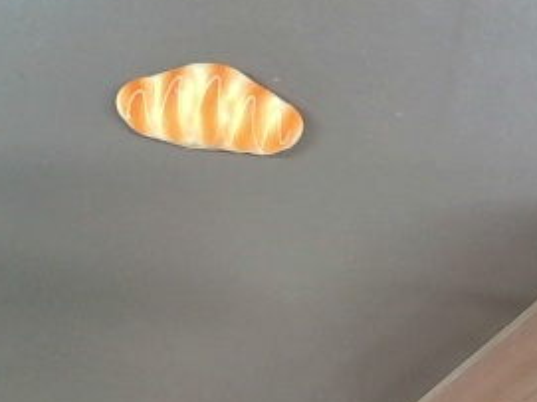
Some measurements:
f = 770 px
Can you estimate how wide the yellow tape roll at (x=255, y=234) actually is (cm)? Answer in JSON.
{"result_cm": null}
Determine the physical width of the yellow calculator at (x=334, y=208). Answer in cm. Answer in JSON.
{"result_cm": null}
